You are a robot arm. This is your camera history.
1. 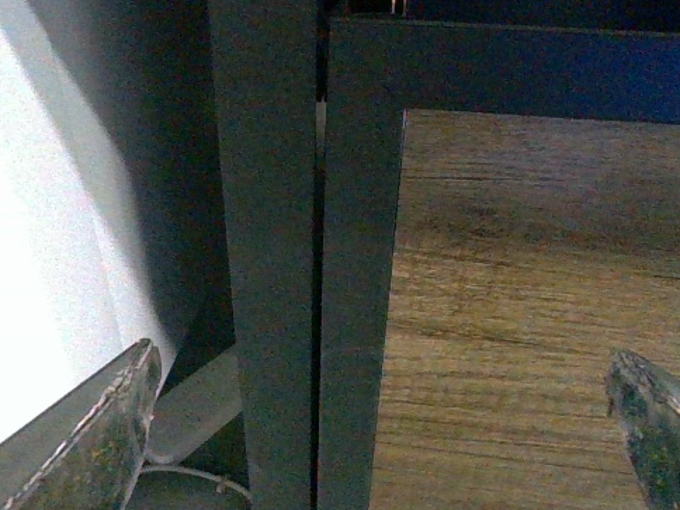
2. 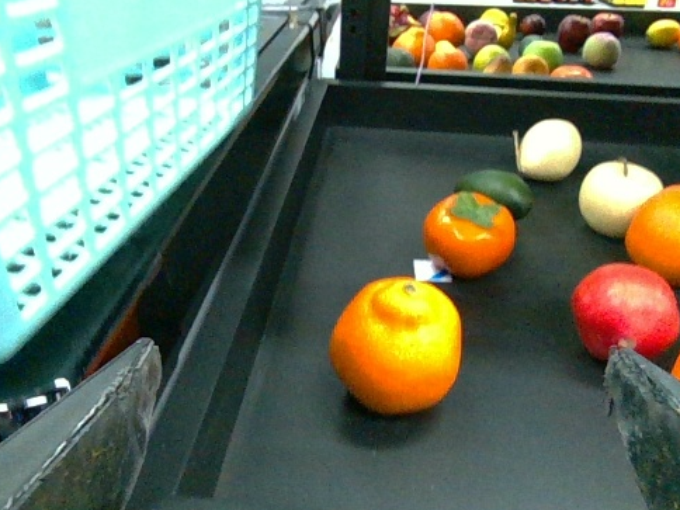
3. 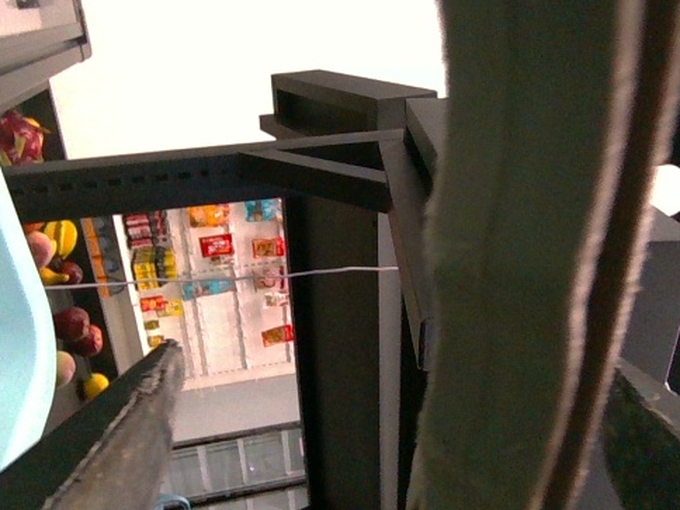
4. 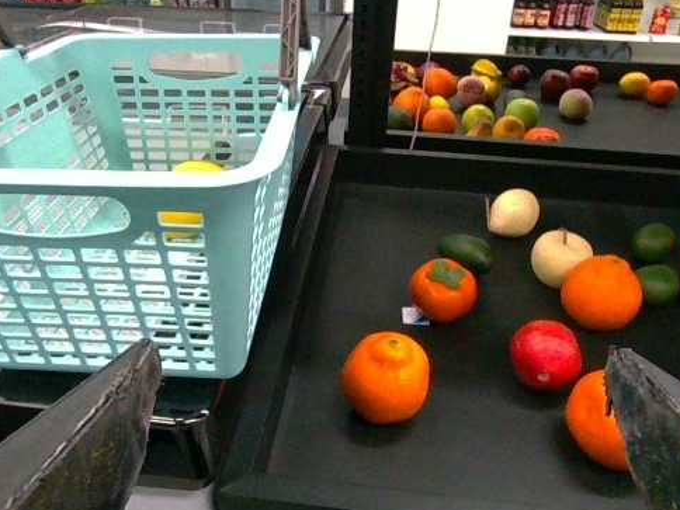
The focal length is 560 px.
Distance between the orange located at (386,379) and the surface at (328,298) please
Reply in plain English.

Straight-line distance, the orange located at (386,379) to the surface at (328,298): 20.1 centimeters.

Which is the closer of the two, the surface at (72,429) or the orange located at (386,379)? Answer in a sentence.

Of the two, the surface at (72,429) and the orange located at (386,379), the one nearest the camera is the surface at (72,429).

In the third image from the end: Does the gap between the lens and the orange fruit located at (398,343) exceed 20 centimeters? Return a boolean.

true

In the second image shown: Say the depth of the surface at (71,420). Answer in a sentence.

The photo places the surface at (71,420) at a depth of 7.6 centimeters.

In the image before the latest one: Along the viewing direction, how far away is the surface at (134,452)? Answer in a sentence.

The surface at (134,452) lies at roughly 8.4 centimeters from the camera.

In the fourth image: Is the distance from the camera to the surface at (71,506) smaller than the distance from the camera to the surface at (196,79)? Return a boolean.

true

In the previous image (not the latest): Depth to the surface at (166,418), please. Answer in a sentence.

Judging by eye, the surface at (166,418) is 9.3 centimeters from the camera.

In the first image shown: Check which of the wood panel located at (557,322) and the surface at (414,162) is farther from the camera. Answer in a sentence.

Depth comparison of the wood panel located at (557,322) and the surface at (414,162): the farther is the wood panel located at (557,322).

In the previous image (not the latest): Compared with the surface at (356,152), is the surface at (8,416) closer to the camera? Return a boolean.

true

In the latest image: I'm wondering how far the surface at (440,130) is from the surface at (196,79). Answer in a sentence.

The surface at (196,79) and the surface at (440,130) sit about 58.9 centimeters from each other.

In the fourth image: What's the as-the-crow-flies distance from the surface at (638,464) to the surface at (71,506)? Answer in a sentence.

In the real scene, the surface at (638,464) and the surface at (71,506) are separated by 8.6 centimeters, point to point.

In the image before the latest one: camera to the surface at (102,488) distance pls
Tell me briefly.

The surface at (102,488) sits 7.6 centimeters from the camera.

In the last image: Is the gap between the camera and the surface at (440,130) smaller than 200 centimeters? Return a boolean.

true

